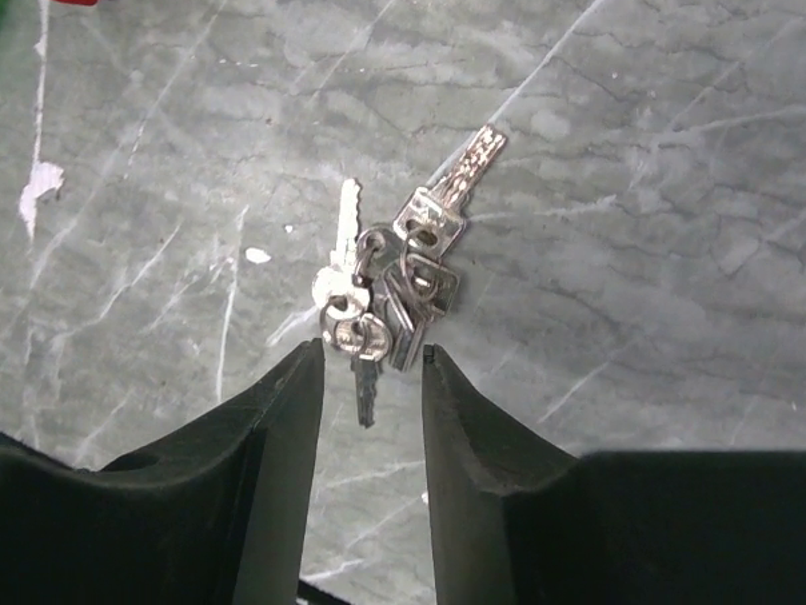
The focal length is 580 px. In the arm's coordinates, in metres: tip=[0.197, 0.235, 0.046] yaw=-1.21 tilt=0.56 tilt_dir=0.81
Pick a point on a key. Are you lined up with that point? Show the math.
Key: pixel (430, 223)
Going straight down, the gripper lands at: (404, 302)
Gap right in the image ≈ 0.008 m
Gap up in the image ≈ 0.026 m
Image right, in the arm's axes = (cos(yaw), sin(yaw)) = (cos(-1.21), sin(-1.21)) = (0.353, -0.936)
Image up, in the arm's axes = (-sin(yaw), cos(yaw)) = (0.936, 0.353)
Move = gap right × image right + gap up × image up = 0.008 × (0.353, -0.936) + 0.026 × (0.936, 0.353) = (0.027, 0.002) m
Goal = tip + move = (0.197, 0.235) + (0.027, 0.002) = (0.224, 0.237) m
Distance to move = √(0.027² + 0.002²) = 0.027 m
Lined up (within 0.02 m)? 0.027 ≥ 0.02, so no
